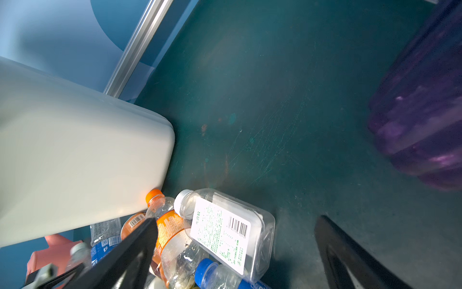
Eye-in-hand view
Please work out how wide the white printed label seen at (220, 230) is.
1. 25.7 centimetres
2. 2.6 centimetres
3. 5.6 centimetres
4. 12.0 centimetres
3
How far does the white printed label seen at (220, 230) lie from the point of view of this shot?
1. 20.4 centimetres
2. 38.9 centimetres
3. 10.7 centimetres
1
